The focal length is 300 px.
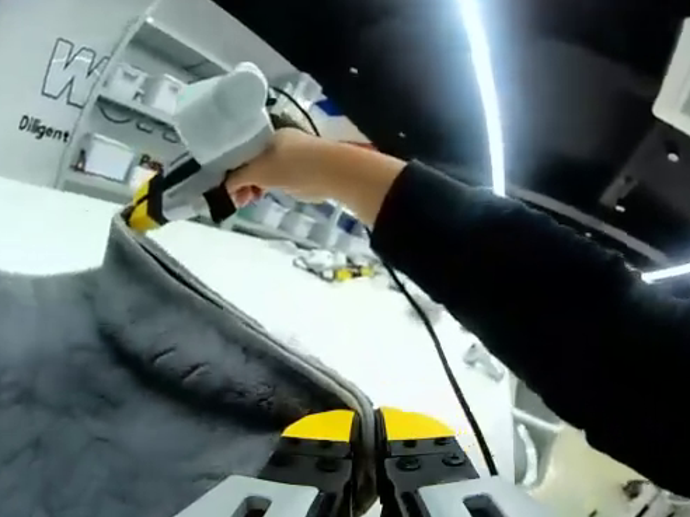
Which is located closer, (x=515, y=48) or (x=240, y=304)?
(x=240, y=304)

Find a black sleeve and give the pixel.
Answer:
(568, 348)

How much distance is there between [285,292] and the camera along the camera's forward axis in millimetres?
640

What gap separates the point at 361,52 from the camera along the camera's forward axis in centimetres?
255.6

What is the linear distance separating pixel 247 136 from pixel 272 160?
0.03m

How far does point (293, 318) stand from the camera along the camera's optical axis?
1.608ft

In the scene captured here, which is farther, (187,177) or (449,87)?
(449,87)

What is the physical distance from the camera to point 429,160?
15.658ft

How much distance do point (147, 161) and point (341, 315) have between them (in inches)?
98.78

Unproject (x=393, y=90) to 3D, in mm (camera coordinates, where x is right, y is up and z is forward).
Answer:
(548, 2027, 3126)

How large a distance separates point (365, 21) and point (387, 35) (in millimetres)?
258

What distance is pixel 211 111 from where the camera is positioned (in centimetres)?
16.3

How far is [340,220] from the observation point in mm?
4487

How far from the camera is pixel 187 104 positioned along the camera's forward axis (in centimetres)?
16.0

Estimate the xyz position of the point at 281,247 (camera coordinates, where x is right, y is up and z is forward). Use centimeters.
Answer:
(-29.4, 5.3, 135.2)

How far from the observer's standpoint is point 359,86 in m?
3.22

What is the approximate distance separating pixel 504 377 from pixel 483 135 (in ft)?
11.78

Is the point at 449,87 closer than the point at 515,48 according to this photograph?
No

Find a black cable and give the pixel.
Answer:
(443, 359)

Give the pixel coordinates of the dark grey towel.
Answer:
(90, 404)
